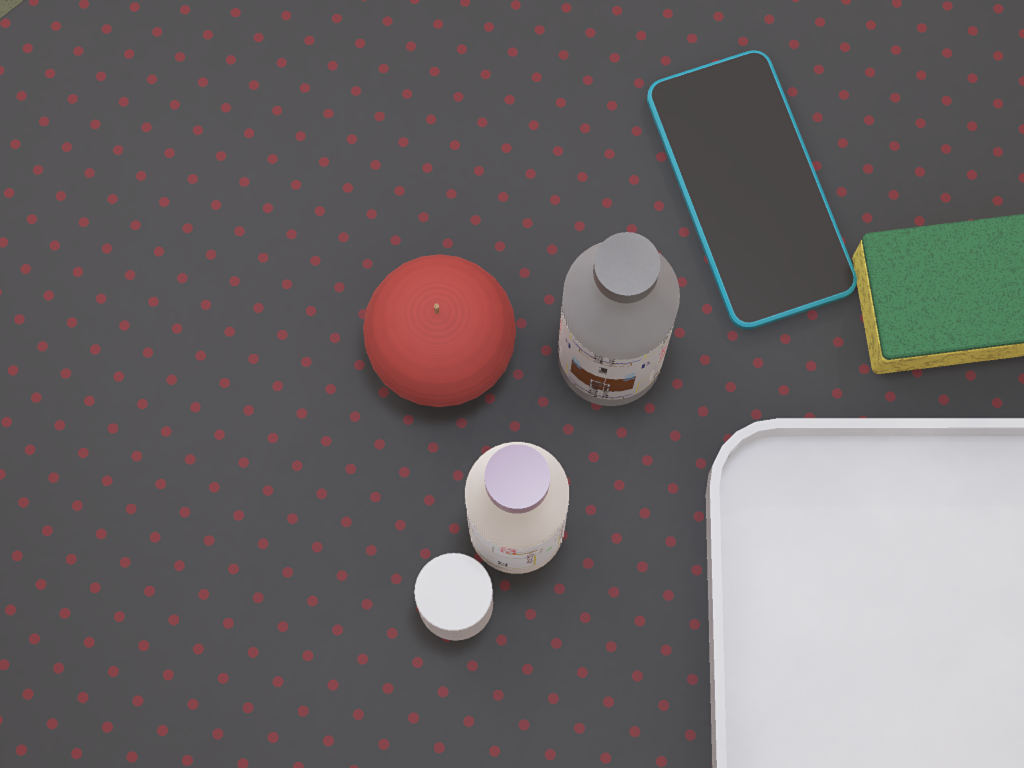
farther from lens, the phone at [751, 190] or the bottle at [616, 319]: the phone
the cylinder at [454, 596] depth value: 990 mm
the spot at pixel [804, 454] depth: 1048 mm
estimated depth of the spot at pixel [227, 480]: 1048 mm
